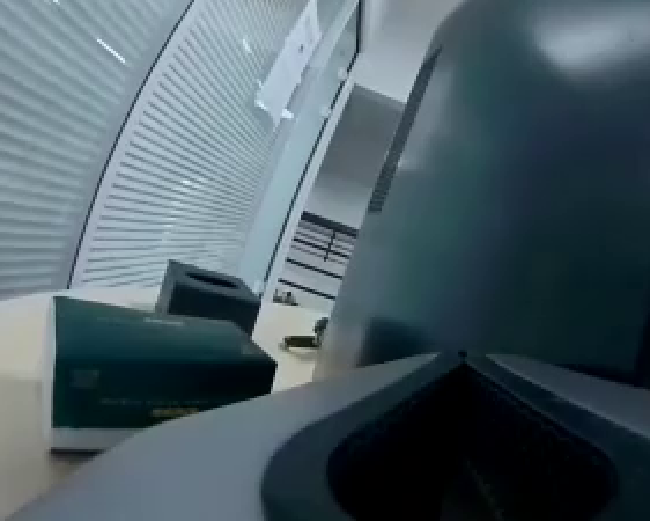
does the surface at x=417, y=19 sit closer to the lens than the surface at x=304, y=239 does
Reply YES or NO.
YES.
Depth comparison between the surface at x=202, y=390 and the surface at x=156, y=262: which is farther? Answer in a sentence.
The surface at x=156, y=262 is the more distant one.
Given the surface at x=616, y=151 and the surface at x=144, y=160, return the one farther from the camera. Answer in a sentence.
The surface at x=144, y=160 is more distant.
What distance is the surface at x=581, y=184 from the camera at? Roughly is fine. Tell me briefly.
About 10cm.
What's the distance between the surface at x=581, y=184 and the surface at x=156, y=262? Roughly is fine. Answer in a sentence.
That's roughly 112cm.
